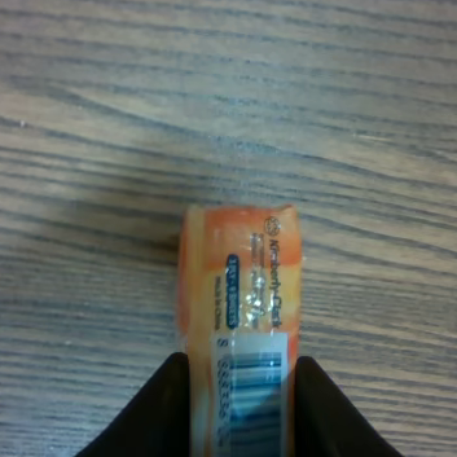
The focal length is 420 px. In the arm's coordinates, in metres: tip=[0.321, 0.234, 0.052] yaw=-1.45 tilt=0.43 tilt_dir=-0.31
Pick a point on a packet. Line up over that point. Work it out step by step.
Packet: at (240, 260)
Spot straight below the gripper: (245, 376)
Error right in the image ≈ -0.003 m
Error up in the image ≈ 0.028 m
Image right, in the arm's axes = (cos(yaw), sin(yaw)) = (cos(-1.45), sin(-1.45)) = (0.121, -0.993)
Image up, in the arm's axes = (-sin(yaw), cos(yaw)) = (0.993, 0.121)
Move = error right × image right + error up × image up = -0.003 × (0.121, -0.993) + 0.028 × (0.993, 0.121) = (0.027, 0.006) m
New position = tip + move = (0.321, 0.234) + (0.027, 0.006) = (0.348, 0.240) m
Length of the move = √(0.027² + 0.006²) = 0.028 m
Already lined up (within 0.02 m)? 0.028 ≥ 0.02, so no
